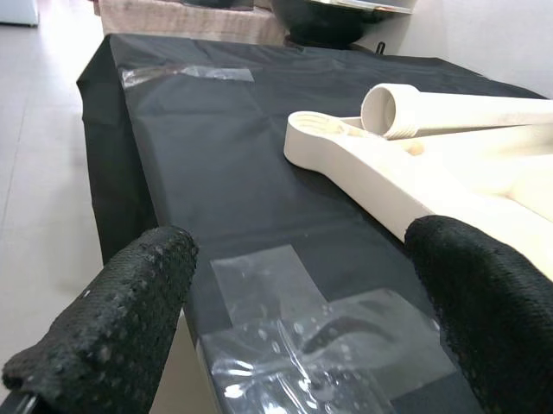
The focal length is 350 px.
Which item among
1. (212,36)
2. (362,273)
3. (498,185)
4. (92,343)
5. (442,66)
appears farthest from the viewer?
(212,36)

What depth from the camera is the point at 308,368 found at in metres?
0.16

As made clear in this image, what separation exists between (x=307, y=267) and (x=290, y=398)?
0.254 ft

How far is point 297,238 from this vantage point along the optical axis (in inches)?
8.99

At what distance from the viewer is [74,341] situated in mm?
55

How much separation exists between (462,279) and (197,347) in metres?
0.13

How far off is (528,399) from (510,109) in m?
0.41

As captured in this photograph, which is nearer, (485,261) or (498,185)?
(485,261)

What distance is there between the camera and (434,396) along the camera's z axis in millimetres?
153

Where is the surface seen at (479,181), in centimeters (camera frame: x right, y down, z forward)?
(19.2, -2.6, 32.6)

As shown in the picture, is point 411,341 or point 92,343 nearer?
point 92,343

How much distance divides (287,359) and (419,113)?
0.25 m

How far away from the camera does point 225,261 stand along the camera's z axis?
0.20m

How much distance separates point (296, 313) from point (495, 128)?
13.26 inches

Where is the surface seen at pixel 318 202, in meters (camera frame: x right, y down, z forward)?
(0.032, -0.005, 0.266)

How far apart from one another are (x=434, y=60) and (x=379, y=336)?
34.81 inches

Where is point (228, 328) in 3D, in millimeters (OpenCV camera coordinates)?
(-23, 58, 169)

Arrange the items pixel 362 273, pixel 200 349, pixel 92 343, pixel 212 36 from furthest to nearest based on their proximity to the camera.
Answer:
pixel 212 36
pixel 362 273
pixel 200 349
pixel 92 343

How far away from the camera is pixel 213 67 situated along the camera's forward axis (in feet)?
1.65

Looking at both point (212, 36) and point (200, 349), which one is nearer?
point (200, 349)

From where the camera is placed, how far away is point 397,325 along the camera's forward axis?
0.18 m

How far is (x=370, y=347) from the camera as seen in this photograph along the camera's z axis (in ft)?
0.56

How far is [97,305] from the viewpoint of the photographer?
61 millimetres
